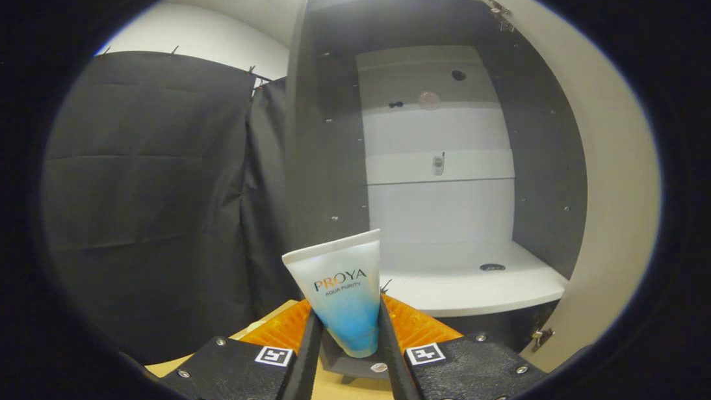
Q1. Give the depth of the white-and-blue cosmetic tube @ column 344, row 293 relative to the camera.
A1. 10.6cm

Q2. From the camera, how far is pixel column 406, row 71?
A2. 46.0cm

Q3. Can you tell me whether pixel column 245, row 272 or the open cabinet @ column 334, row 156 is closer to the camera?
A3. The open cabinet @ column 334, row 156

